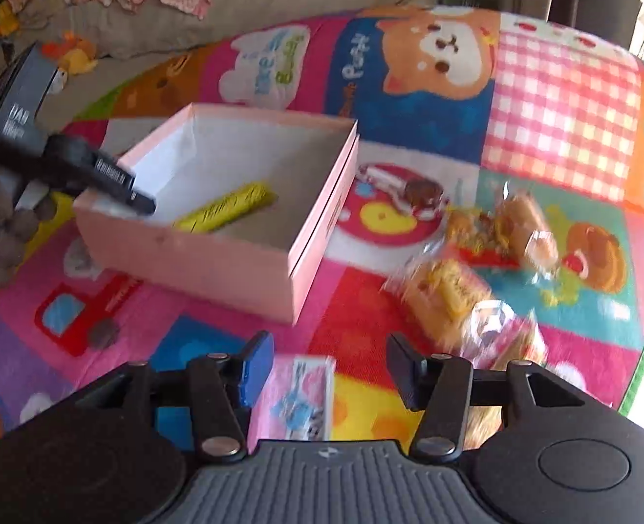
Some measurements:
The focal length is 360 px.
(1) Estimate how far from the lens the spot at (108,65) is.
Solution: ~108.8 centimetres
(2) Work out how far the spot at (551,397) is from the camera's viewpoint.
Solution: ~7.1 centimetres
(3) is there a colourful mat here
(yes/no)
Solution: Yes
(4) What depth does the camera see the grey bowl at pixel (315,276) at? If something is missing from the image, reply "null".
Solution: null
